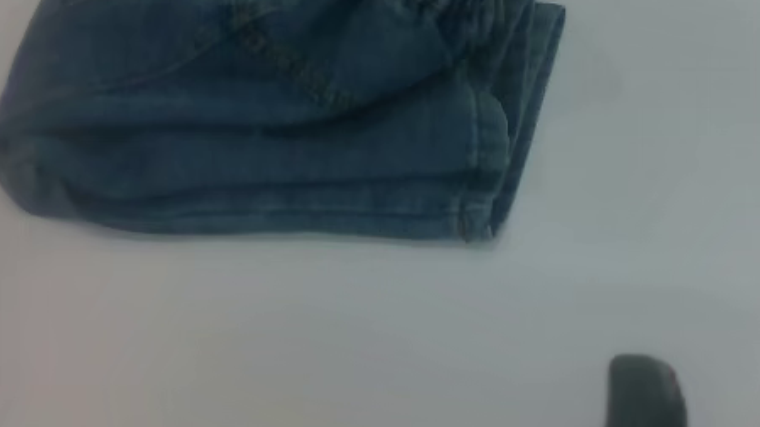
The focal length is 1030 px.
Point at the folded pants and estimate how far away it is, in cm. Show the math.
Location: (251, 73)
Endpoints: (25, 32), (557, 46)
Size in pixels = sqrt((557 - 25)**2 + (46 - 32)**2) = 532 px
Actual size ~ 29.1 cm
Distance = focal length * actual size / size in pixels = 1030 * 29.1 / 532 = 56.3 cm
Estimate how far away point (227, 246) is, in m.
0.509
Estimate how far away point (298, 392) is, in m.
0.468
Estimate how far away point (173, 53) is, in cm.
53.7
